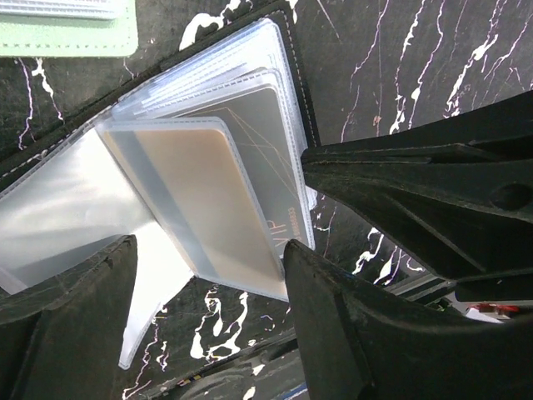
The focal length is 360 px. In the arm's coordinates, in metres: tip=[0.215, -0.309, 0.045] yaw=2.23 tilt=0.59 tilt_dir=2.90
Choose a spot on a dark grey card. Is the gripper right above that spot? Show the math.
Dark grey card: pixel (251, 116)
Going straight down, the gripper lands at: (208, 246)
Gap right in the image ~ 0.015 m
Gap up in the image ~ 0.053 m
Image right, in the arm's axes = (cos(yaw), sin(yaw)) = (cos(2.23), sin(2.23)) = (-0.612, 0.790)
Image up, in the arm's axes = (-sin(yaw), cos(yaw)) = (-0.790, -0.612)
Move = gap right * image right + gap up * image up = 0.015 * (-0.612, 0.790) + 0.053 * (-0.790, -0.612) = (-0.051, -0.021) m
New position = tip + move = (0.215, -0.309) + (-0.051, -0.021) = (0.164, -0.330) m
Distance to move = sqrt((-0.051)**2 + (-0.021)**2) = 0.055 m
Lined up (within 0.02 m)? 0.055 >= 0.02, so no
